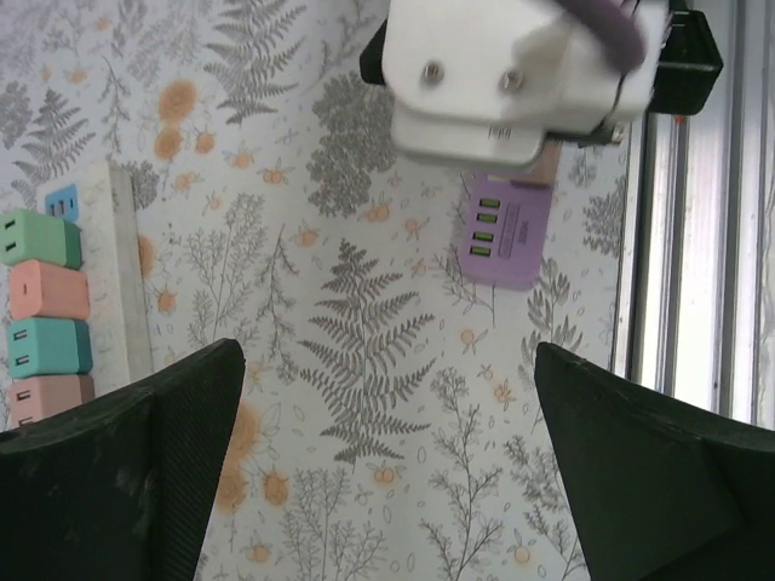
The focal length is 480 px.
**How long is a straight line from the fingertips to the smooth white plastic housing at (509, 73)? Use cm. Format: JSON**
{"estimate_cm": 8.5}

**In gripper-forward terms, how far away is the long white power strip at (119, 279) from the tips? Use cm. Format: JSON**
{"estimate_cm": 16.2}

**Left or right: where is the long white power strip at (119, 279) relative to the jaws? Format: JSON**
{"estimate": "left"}

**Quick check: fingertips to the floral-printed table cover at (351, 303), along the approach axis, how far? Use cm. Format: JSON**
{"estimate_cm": 13.3}

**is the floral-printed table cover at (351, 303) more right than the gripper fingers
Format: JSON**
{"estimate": false}

